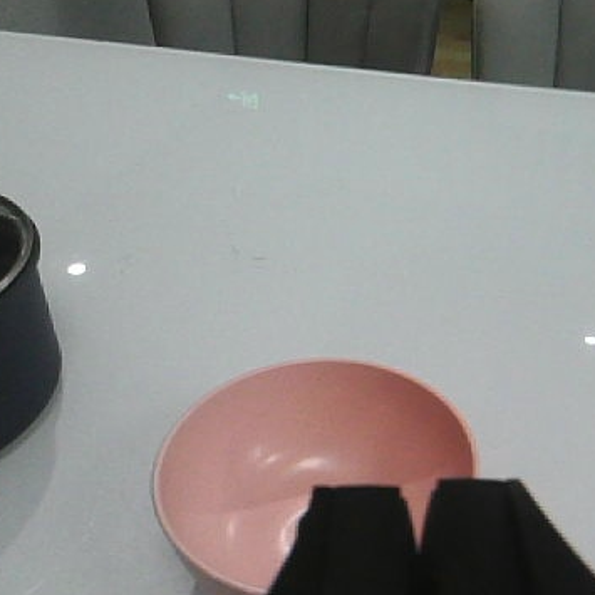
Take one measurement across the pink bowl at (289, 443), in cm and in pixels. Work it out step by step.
Physical size ≈ 13.4 cm
Edge pixels: (159, 522), (453, 408)
Size in the image = √((453 − 159)² + (522 − 408)²) = 315 px
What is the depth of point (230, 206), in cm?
64.2
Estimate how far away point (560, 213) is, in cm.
64.5
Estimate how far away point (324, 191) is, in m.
0.666
